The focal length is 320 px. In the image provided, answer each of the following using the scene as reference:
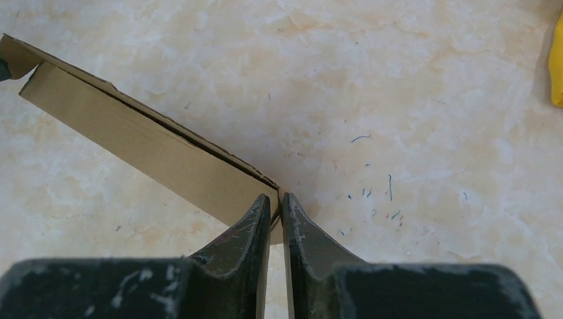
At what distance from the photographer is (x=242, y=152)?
321 mm

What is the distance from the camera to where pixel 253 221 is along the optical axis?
10.6 cm

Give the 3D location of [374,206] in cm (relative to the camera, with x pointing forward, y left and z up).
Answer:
(29.0, -8.6, -4.4)

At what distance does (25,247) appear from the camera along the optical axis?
32.8 centimetres

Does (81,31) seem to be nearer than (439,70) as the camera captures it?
No

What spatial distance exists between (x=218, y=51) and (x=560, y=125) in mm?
351

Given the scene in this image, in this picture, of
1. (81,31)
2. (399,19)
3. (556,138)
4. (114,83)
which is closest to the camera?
(556,138)

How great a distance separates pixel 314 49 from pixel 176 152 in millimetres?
218

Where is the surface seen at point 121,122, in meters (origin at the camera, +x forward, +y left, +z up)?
(0.194, 0.099, 0.023)

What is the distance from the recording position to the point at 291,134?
1.047 feet

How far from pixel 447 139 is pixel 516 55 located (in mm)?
116

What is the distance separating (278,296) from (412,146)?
187 mm

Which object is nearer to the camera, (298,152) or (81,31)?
(298,152)

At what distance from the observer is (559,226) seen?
0.264 metres

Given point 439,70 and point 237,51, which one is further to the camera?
point 237,51

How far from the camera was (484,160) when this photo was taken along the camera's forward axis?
286 mm

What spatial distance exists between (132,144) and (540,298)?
33.2 centimetres

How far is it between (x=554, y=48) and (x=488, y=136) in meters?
0.103

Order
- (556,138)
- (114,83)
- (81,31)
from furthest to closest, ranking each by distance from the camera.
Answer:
1. (81,31)
2. (114,83)
3. (556,138)

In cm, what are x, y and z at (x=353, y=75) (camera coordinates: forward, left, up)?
(32.7, -7.5, 8.7)

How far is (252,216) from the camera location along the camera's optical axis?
113 mm

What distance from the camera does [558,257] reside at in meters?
0.258

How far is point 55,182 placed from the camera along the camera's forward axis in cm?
34.3
